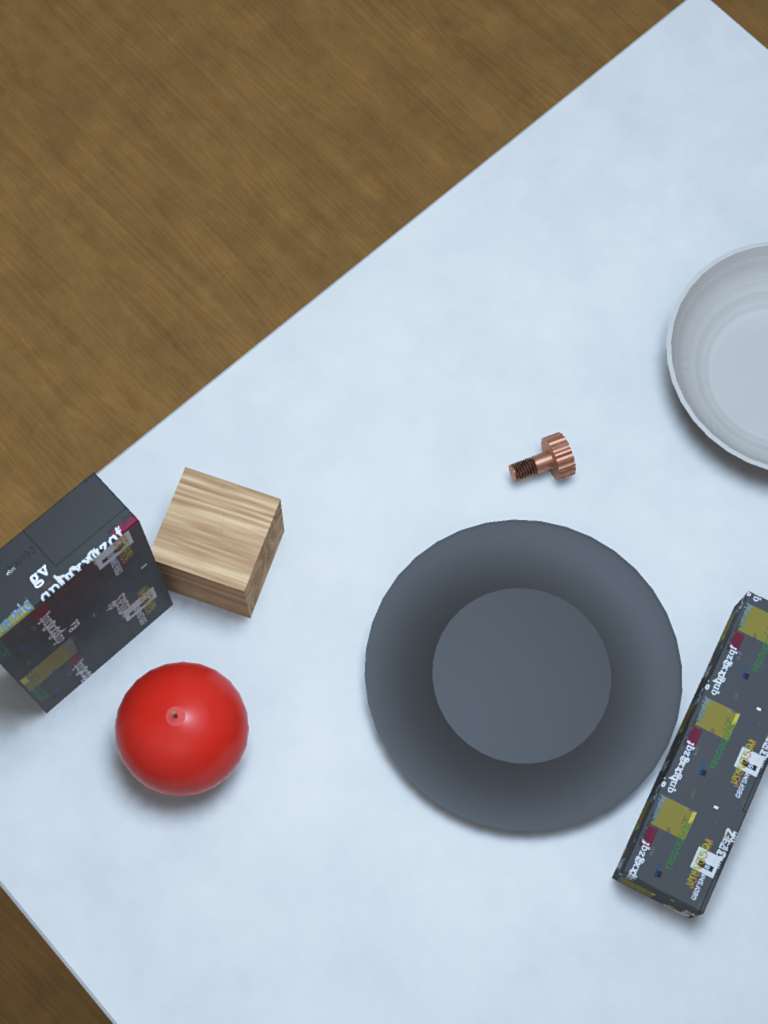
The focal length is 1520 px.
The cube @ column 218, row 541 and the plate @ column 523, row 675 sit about 7.9 in from each other.
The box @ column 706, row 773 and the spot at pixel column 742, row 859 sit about 2.5 in from each other.
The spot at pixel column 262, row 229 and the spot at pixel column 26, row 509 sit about 18.1 in from each other.
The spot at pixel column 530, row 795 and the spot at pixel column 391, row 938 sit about 4.5 in from each other.
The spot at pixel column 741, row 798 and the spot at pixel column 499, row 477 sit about 9.8 in from each other.
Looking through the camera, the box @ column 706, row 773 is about 34.2 in away.
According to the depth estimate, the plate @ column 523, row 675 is 36.2 in from the camera.
